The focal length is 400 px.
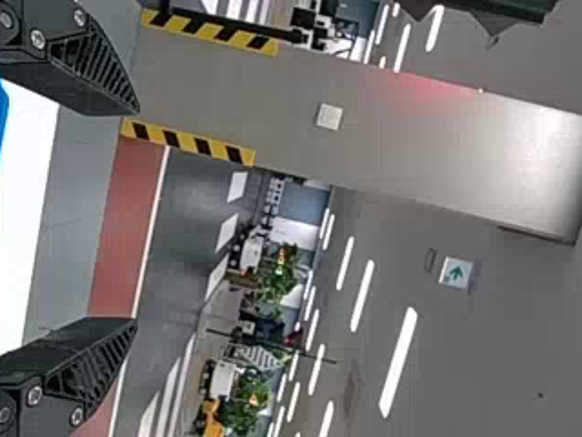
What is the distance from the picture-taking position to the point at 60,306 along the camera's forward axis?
207.1cm

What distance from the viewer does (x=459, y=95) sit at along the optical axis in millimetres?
2202

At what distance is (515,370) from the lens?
8.233 ft

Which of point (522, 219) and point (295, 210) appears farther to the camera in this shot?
point (295, 210)

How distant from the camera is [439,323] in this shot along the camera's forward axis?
3.72m

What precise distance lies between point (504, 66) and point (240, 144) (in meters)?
2.82

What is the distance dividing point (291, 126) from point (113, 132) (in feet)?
3.32

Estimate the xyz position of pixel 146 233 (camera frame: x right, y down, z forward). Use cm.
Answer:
(-123.7, 13.1, 332.5)

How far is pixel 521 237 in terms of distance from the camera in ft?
9.18

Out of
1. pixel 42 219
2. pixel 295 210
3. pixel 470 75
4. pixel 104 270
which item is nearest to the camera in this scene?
pixel 42 219

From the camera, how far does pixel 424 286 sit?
4.28 metres

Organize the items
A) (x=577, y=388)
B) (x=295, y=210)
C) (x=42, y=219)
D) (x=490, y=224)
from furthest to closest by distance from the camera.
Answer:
(x=295, y=210) → (x=490, y=224) → (x=577, y=388) → (x=42, y=219)

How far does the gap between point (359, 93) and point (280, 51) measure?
497mm

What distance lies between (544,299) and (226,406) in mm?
7878

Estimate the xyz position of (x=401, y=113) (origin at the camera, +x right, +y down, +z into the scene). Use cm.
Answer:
(61.4, -58.7, 221.5)

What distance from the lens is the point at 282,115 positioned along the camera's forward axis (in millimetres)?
2227

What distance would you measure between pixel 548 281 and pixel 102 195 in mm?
2698

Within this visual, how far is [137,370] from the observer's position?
3.93 metres

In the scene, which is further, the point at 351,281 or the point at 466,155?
the point at 351,281

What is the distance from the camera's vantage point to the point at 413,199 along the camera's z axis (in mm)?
2254

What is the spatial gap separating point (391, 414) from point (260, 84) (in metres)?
3.72

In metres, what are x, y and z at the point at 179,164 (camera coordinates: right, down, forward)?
(-1.071, -0.515, 3.732)

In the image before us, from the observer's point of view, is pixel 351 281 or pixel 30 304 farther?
pixel 351 281
